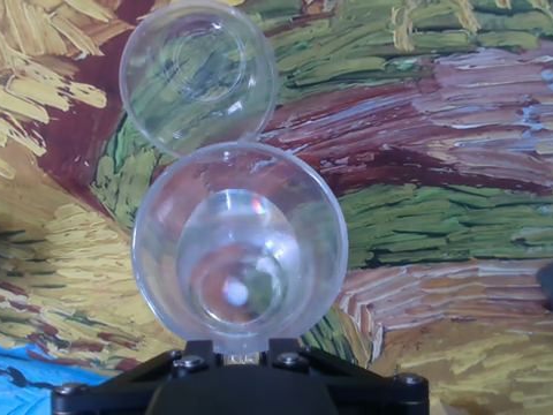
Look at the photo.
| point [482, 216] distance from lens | 396 millimetres |
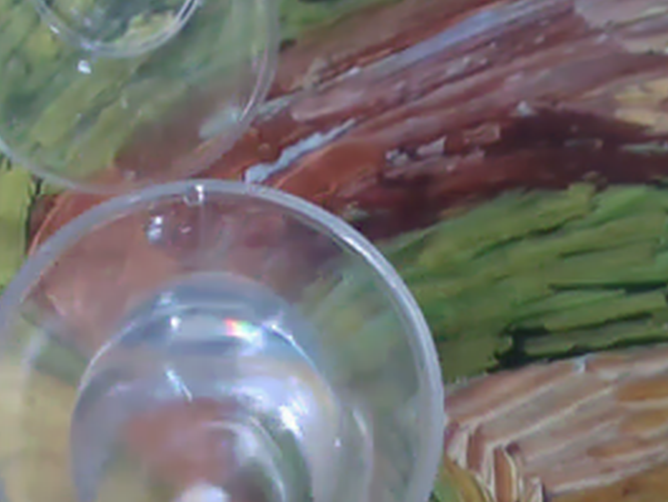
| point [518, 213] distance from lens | 393 millimetres |
